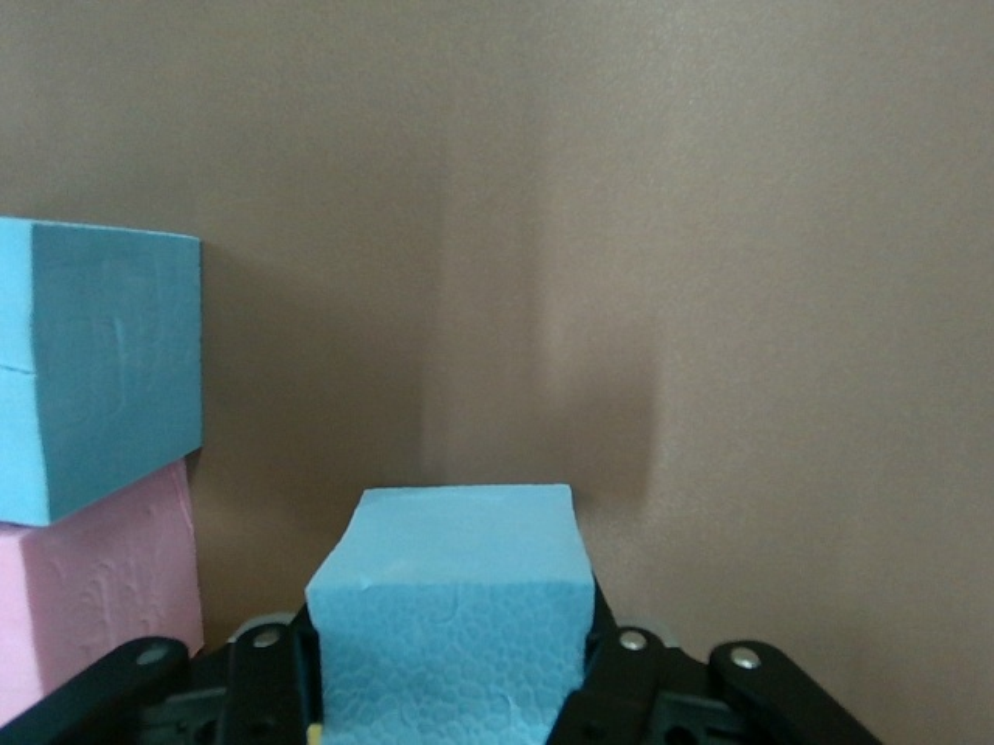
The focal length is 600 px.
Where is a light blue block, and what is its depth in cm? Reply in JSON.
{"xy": [98, 301], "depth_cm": 12.8}
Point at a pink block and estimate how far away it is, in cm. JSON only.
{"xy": [98, 581], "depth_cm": 14.3}
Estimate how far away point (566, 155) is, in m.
0.16
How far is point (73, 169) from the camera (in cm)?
16.4
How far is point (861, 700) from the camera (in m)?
0.18
